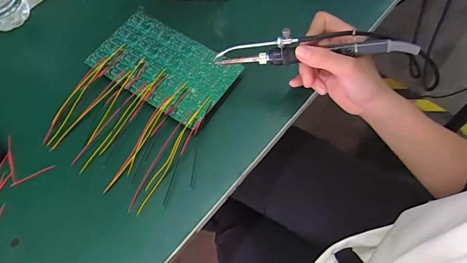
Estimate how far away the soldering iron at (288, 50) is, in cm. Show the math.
Edges: (219, 52), (419, 51)
Real size parallel to the image plane ≈ 20.7 cm
Apparent size = √((419 − 219)² + (52 − 51)²) = 200 px
Focal length ≈ 340 px
Depth = focal length × real size / apparent size = 340 × 20.7 / 200 = 35.2 cm
